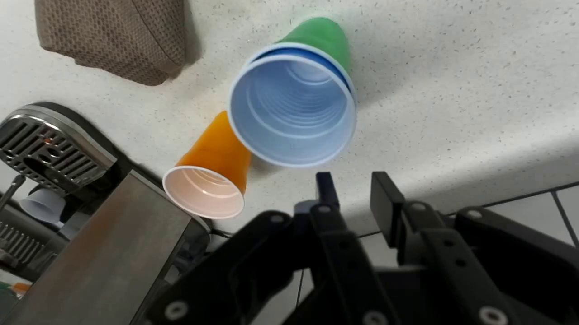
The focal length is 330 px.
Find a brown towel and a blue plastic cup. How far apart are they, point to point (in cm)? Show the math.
Brown towel: pixel (121, 35), depth ≈ 32.3 cm
Blue plastic cup: pixel (292, 103), depth ≈ 30.1 cm
Offset across the image ≈ 18.0 cm
Depth offset = 32.3 - 30.1 = 2.2 cm
Straight-line distance = √(offset across the image² + depth offset²) = √(18.0² + 2.2²) = 18.1 cm
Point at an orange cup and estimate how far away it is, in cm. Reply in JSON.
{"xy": [201, 197], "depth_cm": 38.0}
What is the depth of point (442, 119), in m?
0.38
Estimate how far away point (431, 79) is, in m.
0.35
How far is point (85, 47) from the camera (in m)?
0.33
